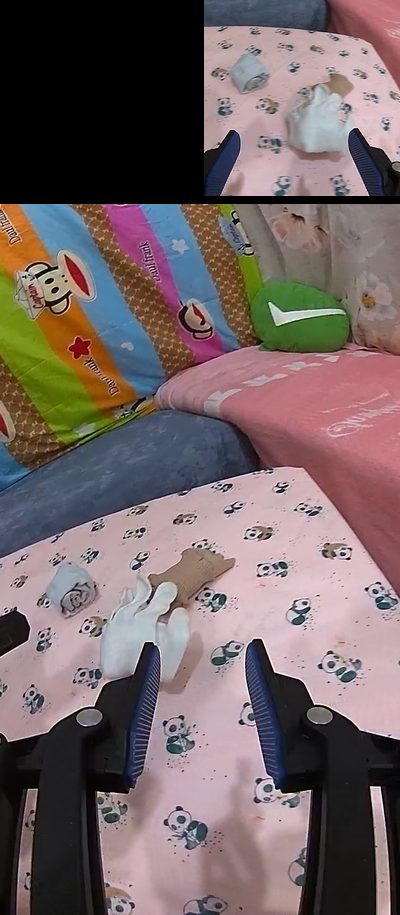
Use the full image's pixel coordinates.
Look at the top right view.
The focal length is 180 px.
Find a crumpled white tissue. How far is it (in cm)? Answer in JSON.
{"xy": [320, 123], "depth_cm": 23.3}
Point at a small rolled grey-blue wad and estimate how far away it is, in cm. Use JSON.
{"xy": [249, 74], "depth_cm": 28.7}
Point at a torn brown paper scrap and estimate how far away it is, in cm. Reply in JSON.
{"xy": [341, 84], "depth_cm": 31.4}
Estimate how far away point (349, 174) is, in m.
0.24
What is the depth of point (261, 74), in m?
0.29
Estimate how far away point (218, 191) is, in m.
0.07
